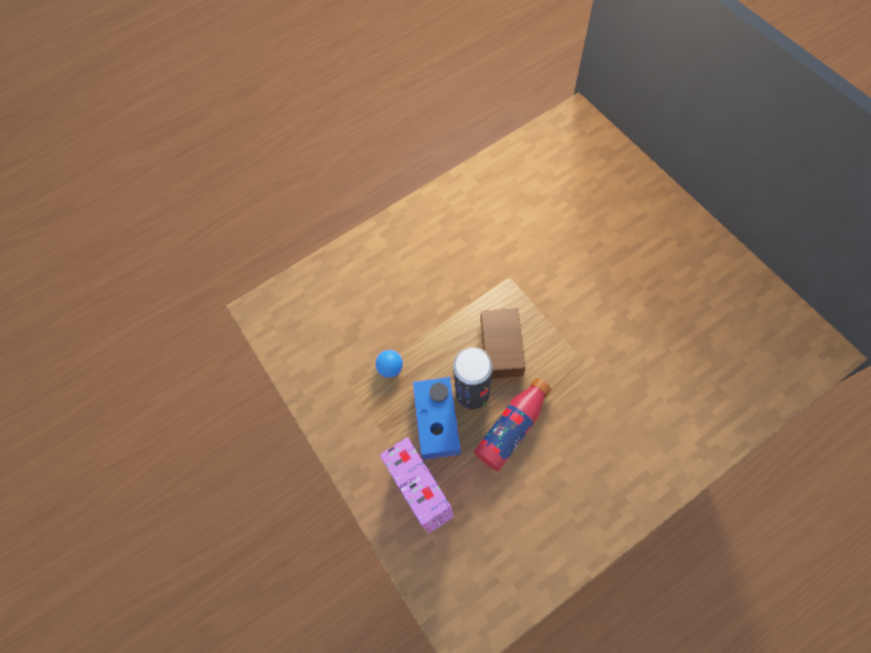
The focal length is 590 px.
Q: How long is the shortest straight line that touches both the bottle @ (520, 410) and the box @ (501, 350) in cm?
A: 1.8
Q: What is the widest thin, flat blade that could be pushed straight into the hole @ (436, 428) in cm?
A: 2.0
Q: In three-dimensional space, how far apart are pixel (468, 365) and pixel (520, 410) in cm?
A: 12.1
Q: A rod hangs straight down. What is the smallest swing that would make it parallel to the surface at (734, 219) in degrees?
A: 0
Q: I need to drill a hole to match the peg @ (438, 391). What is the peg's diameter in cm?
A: 2.8
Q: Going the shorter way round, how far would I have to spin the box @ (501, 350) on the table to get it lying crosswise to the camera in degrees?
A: 87
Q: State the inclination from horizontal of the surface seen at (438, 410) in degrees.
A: 0
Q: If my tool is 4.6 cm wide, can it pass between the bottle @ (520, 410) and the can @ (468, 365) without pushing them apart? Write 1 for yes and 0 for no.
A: 0
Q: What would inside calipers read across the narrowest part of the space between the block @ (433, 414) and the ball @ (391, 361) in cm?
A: 3.1
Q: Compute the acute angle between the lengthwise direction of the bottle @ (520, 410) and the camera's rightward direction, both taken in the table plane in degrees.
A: 52
